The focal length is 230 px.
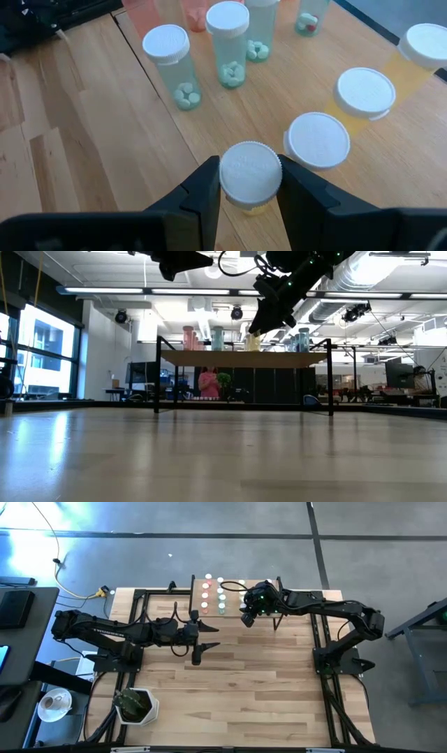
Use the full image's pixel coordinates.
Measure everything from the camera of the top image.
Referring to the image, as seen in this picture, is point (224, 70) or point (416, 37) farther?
point (224, 70)

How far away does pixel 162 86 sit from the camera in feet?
0.621

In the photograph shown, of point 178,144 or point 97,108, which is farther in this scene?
point 97,108

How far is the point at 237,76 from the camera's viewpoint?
178 mm

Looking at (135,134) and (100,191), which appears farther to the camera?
(135,134)

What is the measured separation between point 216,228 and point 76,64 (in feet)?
1.468

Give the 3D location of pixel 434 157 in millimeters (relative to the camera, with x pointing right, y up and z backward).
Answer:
(141, -22, -152)

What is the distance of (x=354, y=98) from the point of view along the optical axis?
10.4cm

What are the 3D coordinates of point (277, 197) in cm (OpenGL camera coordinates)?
(2.1, -3.0, -9.5)

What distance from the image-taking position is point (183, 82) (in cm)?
14.7

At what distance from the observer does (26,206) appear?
0.297 m

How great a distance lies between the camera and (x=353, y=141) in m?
0.161

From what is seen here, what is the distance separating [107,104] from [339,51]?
1.115ft

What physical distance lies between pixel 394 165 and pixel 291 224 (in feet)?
0.378

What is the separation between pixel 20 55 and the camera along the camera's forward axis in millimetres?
428

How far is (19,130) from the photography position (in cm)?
35.2

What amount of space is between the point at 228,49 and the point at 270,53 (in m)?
0.065

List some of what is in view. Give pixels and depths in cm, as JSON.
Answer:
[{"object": "yellow white-capped bottle", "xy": [252, 205], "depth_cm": 8.3}]
